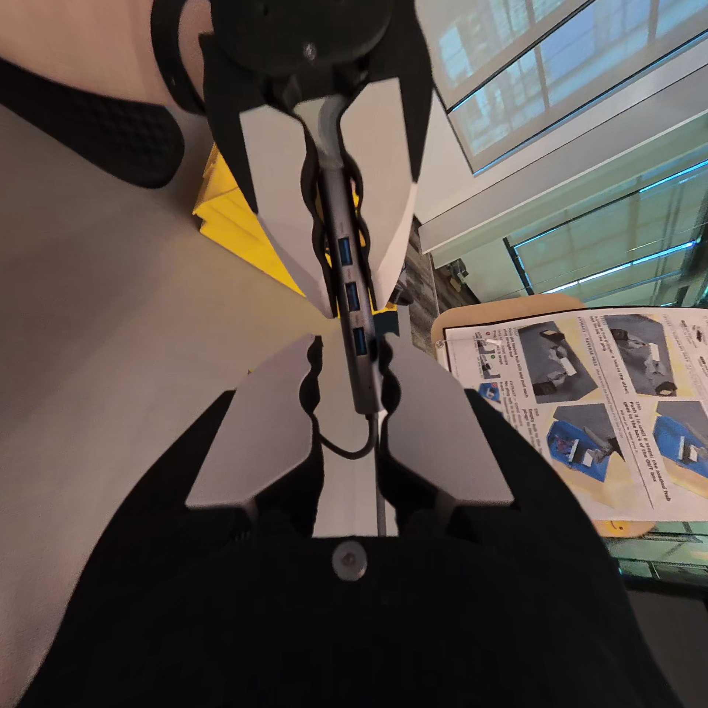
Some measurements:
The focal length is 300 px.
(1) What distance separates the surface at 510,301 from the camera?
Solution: ~19.6 in
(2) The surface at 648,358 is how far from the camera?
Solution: ~16.4 in
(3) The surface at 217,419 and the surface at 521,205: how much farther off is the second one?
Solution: ~110.3 in
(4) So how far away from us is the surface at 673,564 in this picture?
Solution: ~162.6 in
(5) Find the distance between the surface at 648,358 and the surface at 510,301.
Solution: ~7.7 in
